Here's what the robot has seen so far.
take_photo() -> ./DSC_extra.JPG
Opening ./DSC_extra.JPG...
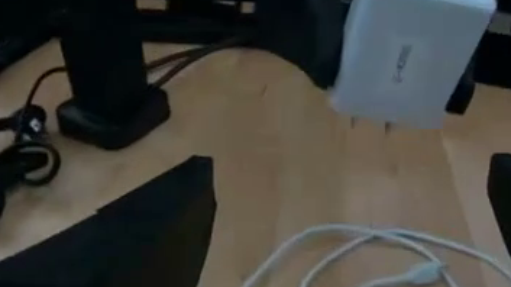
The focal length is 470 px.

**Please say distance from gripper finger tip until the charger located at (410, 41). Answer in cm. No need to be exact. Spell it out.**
five centimetres

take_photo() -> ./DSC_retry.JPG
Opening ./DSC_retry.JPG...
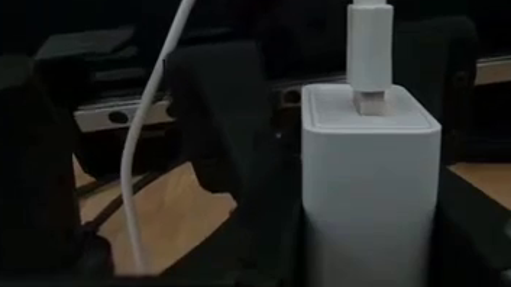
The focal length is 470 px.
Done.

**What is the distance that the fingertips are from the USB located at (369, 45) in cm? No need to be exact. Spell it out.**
four centimetres

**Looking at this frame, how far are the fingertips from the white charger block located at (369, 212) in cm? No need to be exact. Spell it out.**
three centimetres

